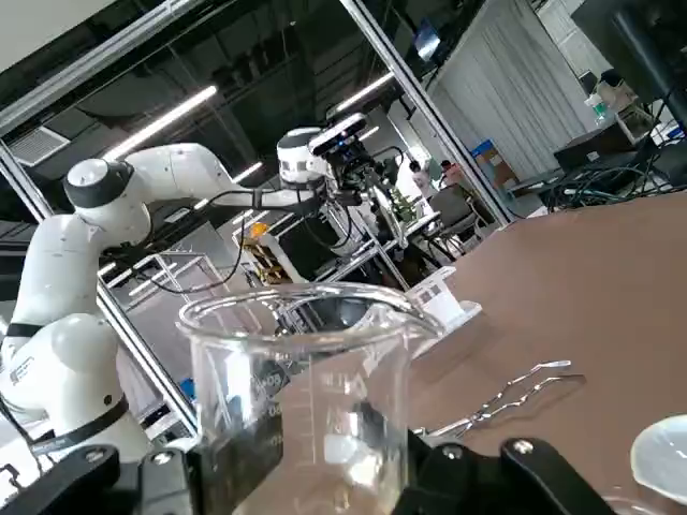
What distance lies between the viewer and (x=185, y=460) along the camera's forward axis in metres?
0.112

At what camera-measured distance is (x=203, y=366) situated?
11.6 cm

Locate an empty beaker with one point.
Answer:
[312, 376]

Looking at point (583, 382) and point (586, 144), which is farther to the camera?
point (586, 144)

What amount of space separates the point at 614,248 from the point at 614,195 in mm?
284

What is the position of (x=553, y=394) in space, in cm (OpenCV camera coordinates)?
(21.4, 13.9, 42.5)

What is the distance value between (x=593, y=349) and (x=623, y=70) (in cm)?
96.6

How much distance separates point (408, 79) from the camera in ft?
4.169

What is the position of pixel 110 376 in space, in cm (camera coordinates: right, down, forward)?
(-34.5, 17.2, 60.6)

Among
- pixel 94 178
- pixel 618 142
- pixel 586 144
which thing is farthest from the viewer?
pixel 586 144

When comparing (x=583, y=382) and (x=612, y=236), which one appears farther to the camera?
(x=612, y=236)

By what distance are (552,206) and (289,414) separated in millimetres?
1172

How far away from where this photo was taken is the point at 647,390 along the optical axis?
0.351 meters

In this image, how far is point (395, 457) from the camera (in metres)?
0.120

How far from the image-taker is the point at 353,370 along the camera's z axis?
11.2cm

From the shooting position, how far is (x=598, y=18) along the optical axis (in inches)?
40.04

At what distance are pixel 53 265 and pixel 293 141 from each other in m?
0.454

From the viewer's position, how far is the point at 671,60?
0.904m
